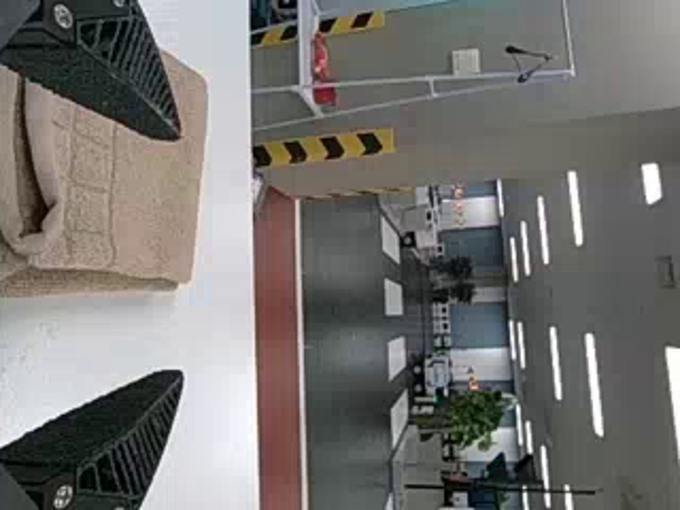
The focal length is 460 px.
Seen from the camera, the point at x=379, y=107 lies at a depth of 2.19m.
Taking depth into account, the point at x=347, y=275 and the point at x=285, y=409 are 1.94m apart.
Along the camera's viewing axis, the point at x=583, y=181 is 5.68m out.
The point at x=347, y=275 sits 4.63m from the camera.
